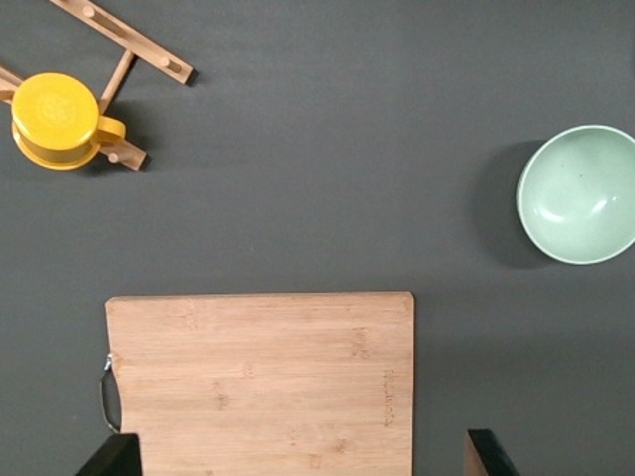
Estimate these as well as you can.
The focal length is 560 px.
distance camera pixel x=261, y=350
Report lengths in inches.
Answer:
23.7
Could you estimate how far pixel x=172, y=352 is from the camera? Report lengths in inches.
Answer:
23.9
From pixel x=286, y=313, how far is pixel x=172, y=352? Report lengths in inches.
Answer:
5.2
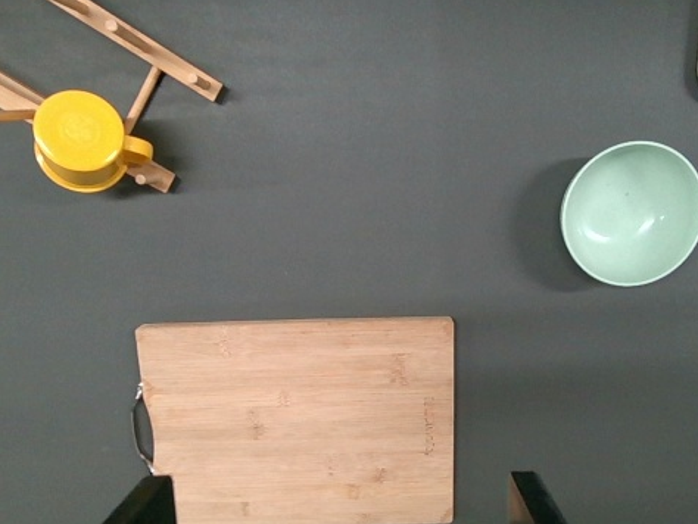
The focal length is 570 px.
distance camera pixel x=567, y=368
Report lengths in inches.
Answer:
23.5
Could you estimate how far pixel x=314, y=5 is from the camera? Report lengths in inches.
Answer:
21.7
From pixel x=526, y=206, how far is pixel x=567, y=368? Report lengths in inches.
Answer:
7.1
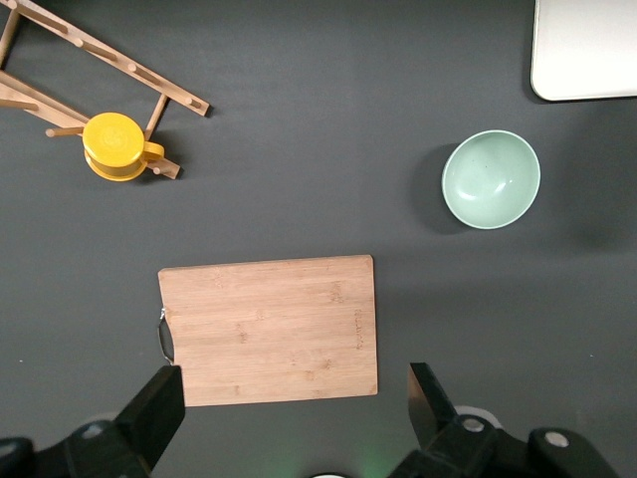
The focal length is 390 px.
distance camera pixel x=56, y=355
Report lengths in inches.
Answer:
24.9
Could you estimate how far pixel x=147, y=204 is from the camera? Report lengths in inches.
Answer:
22.8
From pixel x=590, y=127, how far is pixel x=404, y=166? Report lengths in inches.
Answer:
11.0
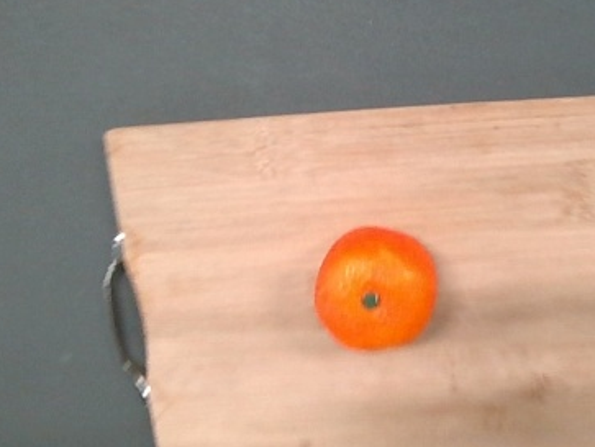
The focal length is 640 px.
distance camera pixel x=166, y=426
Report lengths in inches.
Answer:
16.6
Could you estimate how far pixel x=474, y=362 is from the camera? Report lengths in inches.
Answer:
15.0
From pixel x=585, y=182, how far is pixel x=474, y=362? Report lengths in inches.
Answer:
5.0
